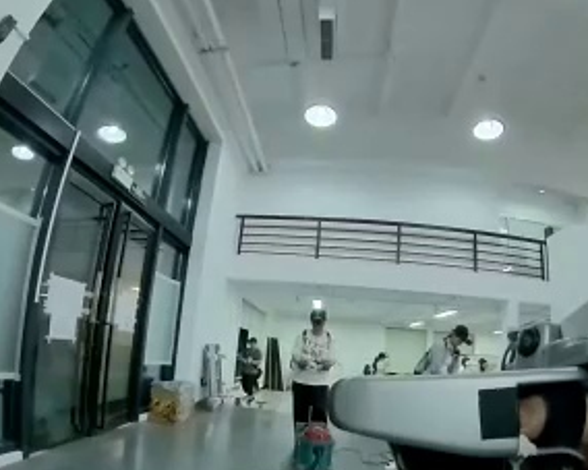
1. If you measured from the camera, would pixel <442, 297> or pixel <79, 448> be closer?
Pixel <79, 448>.
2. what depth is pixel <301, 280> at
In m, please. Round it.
5.8 meters.
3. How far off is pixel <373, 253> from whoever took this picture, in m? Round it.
6.0 meters.
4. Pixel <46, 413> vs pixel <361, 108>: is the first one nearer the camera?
Yes.
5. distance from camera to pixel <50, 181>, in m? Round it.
2.3 meters.
